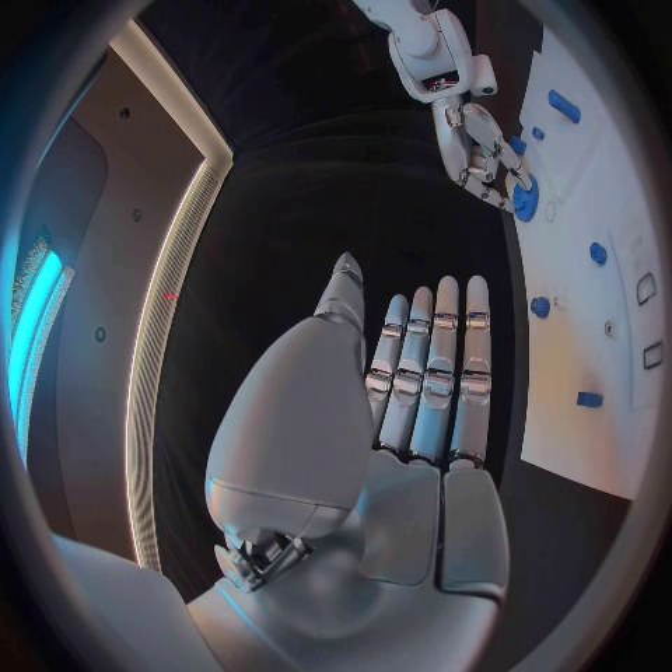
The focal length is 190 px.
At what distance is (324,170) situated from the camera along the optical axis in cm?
85.9

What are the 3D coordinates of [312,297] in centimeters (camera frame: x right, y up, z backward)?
(-9.6, 11.3, -68.6)

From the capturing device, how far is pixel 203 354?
0.810m

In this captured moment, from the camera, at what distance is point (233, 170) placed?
1.267 meters

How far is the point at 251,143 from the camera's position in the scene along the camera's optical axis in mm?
1279

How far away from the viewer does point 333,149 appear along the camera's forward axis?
2.920 feet

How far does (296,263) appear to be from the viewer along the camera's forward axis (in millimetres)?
749

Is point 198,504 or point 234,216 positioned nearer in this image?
point 198,504

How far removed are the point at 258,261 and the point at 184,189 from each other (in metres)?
1.024

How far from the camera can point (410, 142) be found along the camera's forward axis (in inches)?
29.42

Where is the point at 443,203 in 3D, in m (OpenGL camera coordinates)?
(0.407, 0.418, -0.620)

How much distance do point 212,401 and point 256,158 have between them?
141.1 centimetres

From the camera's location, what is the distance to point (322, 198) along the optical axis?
0.801m

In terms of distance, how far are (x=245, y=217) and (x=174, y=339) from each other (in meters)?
0.756

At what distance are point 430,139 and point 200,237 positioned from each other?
1.563 metres

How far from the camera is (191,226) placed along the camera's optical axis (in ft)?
3.607

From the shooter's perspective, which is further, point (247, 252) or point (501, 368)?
point (247, 252)

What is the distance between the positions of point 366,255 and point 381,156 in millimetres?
504

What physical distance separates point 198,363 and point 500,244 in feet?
4.557

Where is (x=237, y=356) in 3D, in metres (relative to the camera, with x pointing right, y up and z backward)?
(-0.429, -0.067, -0.737)

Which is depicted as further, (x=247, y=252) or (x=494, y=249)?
(x=247, y=252)

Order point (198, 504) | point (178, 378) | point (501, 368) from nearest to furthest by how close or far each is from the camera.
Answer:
point (501, 368) < point (198, 504) < point (178, 378)

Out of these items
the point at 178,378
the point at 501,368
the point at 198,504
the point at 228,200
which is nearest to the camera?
the point at 501,368
